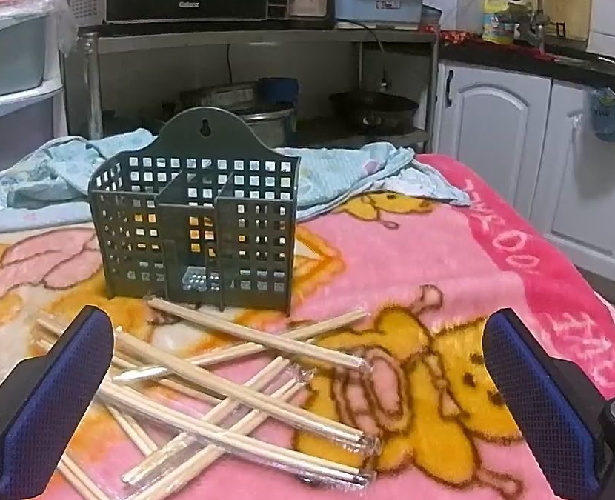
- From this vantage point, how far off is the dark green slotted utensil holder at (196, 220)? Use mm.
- The dark green slotted utensil holder at (196, 220) is at a depth of 370mm.
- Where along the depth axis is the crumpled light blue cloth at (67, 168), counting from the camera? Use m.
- In camera coordinates, the crumpled light blue cloth at (67, 168) has a depth of 0.576m.
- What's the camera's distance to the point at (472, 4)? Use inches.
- The point at (472, 4) lies at roughly 65.6in from the camera.
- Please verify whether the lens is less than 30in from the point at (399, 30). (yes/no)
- No
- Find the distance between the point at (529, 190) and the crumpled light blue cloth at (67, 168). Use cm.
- Straight-line distance, the point at (529, 190) to the crumpled light blue cloth at (67, 168): 136.8cm.
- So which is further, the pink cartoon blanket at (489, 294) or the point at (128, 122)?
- Depth comparison of the pink cartoon blanket at (489, 294) and the point at (128, 122): the farther is the point at (128, 122).
